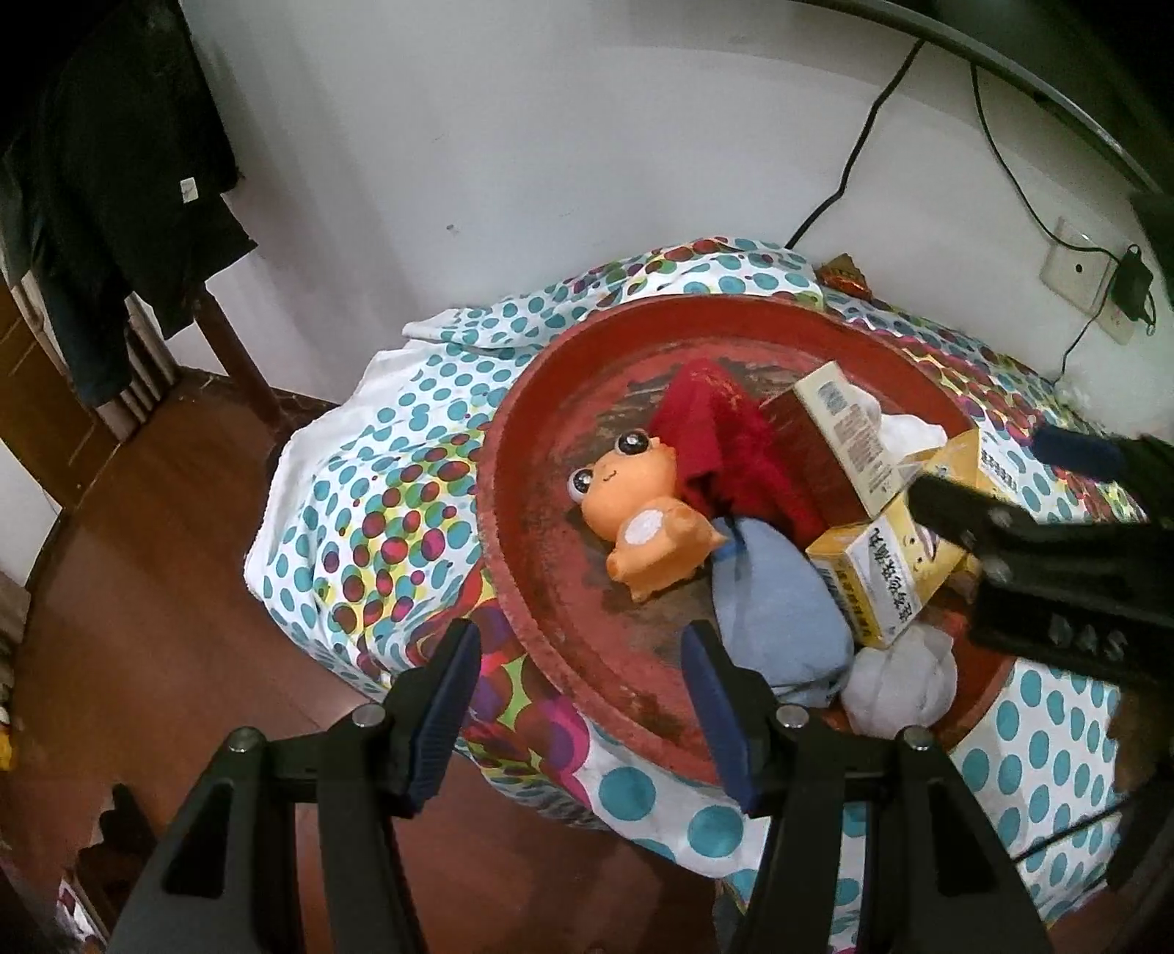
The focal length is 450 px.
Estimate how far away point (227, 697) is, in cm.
78.9
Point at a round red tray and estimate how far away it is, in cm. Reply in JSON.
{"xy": [609, 650], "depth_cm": 19.8}
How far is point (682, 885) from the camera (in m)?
0.559
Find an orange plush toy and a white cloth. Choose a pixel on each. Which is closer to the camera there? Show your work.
Orange plush toy: pixel (662, 538), depth ≈ 17.8 cm
White cloth: pixel (907, 684), depth ≈ 13.5 cm
Comparison: 13.5 < 17.8
Closer to the camera: white cloth
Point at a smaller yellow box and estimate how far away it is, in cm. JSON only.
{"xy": [882, 568], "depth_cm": 15.0}
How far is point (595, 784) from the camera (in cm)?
16.6
